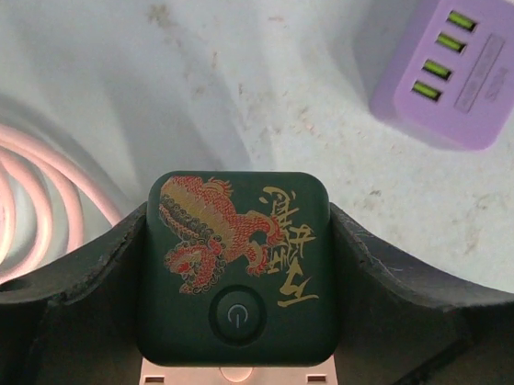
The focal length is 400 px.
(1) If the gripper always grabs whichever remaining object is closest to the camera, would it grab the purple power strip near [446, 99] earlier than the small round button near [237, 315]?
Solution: no
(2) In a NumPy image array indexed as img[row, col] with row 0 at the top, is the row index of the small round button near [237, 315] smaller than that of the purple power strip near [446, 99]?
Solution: no
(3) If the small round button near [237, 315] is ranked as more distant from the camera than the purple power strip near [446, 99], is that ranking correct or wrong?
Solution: wrong
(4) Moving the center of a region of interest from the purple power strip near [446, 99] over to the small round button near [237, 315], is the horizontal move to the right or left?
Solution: left
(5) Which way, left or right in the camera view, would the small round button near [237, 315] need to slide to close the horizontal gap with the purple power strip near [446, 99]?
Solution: right
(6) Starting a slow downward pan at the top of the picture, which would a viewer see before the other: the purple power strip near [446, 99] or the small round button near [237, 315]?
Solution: the purple power strip
